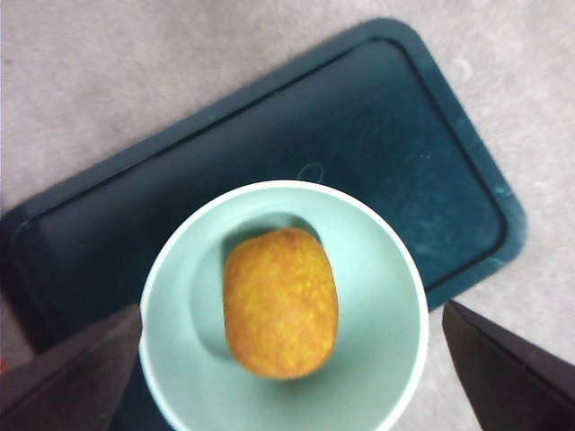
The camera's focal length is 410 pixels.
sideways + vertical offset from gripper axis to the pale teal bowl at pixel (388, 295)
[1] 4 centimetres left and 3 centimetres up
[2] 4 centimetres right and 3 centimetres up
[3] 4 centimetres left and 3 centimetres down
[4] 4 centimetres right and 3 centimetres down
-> 4
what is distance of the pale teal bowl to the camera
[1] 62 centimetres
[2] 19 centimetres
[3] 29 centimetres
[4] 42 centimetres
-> 2
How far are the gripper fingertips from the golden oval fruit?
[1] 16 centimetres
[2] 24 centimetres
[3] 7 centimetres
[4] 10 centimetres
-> 3
